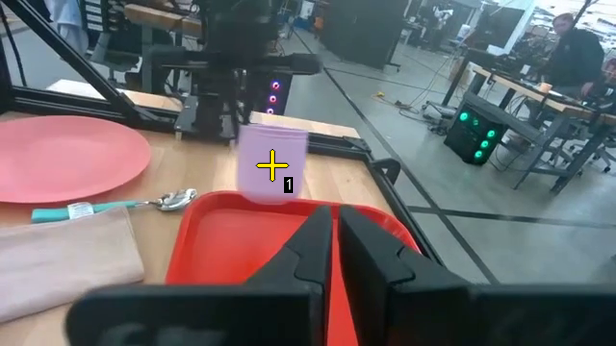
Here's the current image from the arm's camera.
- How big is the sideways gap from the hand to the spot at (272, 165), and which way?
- Left by 0.052 m
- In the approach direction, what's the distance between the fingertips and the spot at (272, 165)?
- 0.247 m
